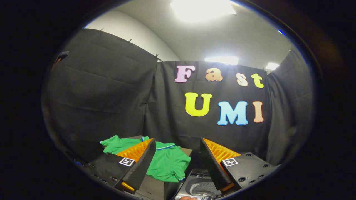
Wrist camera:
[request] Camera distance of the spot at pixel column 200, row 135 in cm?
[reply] Approx. 91.9 cm.
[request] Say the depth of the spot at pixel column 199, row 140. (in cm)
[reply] Approx. 90.0 cm.
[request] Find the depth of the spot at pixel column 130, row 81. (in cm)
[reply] Approx. 93.0 cm.
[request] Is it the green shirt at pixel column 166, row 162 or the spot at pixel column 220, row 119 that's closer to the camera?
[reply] The green shirt at pixel column 166, row 162.
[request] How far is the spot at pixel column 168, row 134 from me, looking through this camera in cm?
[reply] Approx. 100.3 cm.
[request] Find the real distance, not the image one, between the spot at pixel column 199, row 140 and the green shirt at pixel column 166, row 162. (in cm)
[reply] Approx. 71.4 cm.
